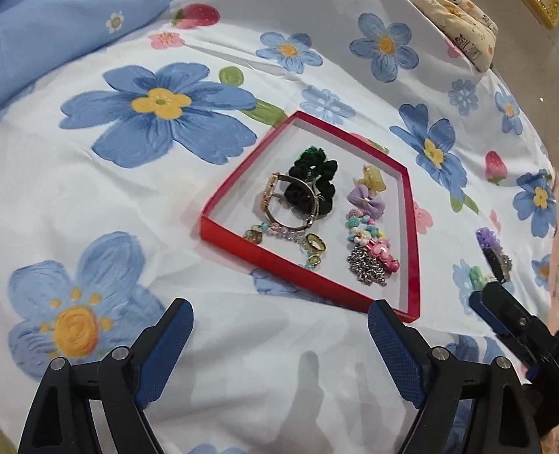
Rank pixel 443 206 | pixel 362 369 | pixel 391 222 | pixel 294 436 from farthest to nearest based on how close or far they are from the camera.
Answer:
pixel 443 206
pixel 391 222
pixel 362 369
pixel 294 436

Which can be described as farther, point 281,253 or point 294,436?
point 281,253

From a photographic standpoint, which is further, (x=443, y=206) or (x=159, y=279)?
(x=443, y=206)

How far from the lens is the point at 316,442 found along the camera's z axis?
0.340 ft

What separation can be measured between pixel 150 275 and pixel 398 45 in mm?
646

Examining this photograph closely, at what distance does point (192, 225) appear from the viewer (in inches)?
8.06

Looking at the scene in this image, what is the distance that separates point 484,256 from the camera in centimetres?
39.0

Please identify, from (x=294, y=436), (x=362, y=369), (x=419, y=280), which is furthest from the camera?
(x=419, y=280)

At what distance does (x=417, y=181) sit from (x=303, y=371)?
418mm

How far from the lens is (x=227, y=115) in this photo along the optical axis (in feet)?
1.031

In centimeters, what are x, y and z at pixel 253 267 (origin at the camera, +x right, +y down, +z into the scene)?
(-2.1, 3.3, 20.2)

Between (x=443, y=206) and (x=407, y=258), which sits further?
(x=443, y=206)

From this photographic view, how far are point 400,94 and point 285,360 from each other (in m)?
0.616

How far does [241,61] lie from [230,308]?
46.5 cm

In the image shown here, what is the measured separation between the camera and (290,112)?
39.8 cm

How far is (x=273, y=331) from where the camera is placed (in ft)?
0.435

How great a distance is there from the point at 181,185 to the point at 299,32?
1.554ft

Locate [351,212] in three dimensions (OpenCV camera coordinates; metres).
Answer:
(0.084, -0.017, 0.284)

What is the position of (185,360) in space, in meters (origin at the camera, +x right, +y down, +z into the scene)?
(-0.045, 0.064, 0.100)

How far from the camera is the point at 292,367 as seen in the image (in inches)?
4.85

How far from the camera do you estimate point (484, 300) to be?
11.9 cm

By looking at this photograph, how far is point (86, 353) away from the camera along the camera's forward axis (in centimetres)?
8.9

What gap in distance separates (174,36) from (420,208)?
58.8 centimetres
